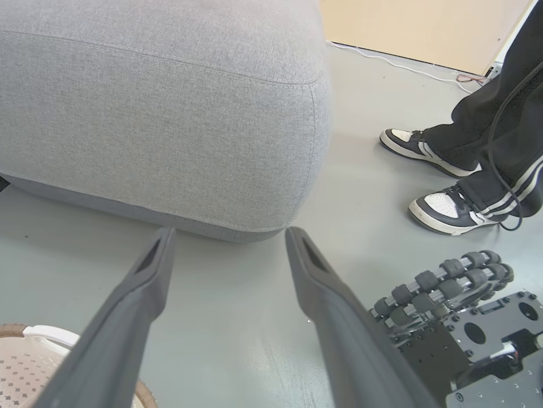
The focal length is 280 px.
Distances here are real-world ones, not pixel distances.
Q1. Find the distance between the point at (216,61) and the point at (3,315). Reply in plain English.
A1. The straight-line distance between the point at (216,61) and the point at (3,315) is 47.3 cm.

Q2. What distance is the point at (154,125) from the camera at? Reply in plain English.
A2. The point at (154,125) is at a depth of 31.0 cm.

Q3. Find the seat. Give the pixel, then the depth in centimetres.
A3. (140,107), 29.9 cm

